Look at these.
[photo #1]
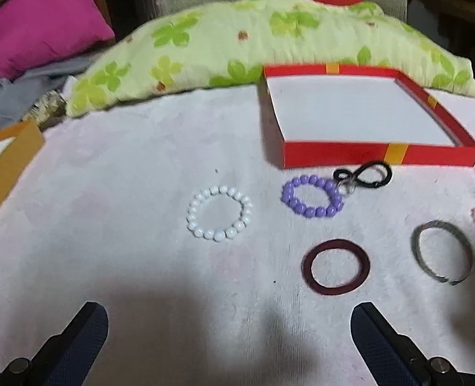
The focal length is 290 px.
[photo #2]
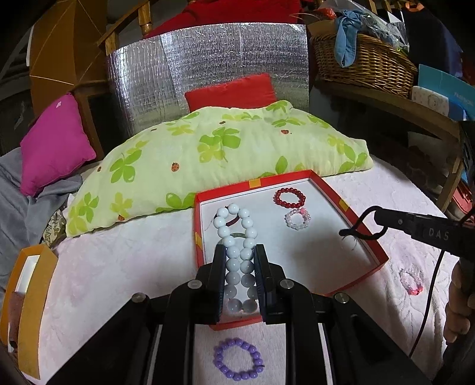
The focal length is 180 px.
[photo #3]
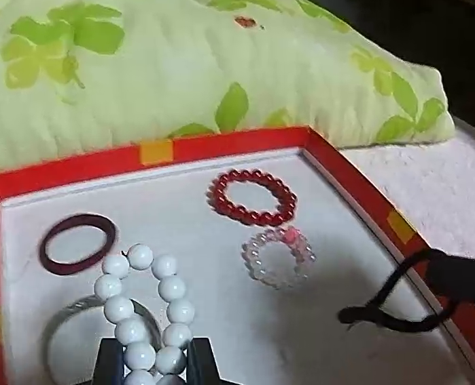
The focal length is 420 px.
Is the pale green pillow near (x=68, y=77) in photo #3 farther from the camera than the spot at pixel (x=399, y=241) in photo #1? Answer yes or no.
Yes.
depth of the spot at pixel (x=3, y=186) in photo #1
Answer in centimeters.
34.6 cm.
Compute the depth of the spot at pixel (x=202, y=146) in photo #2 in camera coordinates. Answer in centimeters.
37.5 cm.
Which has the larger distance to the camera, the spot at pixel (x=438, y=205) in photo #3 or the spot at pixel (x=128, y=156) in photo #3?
The spot at pixel (x=438, y=205) in photo #3.
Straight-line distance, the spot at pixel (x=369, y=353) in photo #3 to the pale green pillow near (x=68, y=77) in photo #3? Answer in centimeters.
27.1 cm.
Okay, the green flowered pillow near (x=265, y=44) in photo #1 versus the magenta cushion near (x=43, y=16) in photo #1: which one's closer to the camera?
The green flowered pillow.
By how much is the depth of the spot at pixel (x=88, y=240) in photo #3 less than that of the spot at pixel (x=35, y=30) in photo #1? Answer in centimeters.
28.3 cm.
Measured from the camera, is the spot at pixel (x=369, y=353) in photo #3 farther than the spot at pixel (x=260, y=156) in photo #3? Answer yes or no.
No.
